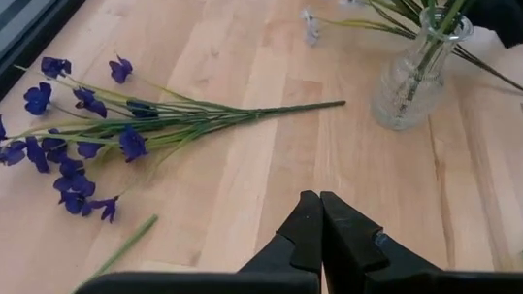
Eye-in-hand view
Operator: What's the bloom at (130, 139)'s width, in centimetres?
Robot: 2.3 cm wide.
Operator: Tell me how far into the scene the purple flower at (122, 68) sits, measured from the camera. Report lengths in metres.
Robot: It's roughly 0.361 m from the lens.
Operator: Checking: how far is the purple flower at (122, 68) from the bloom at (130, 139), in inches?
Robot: The distance is about 4.5 in.
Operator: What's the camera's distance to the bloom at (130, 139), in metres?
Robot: It's 0.299 m away.
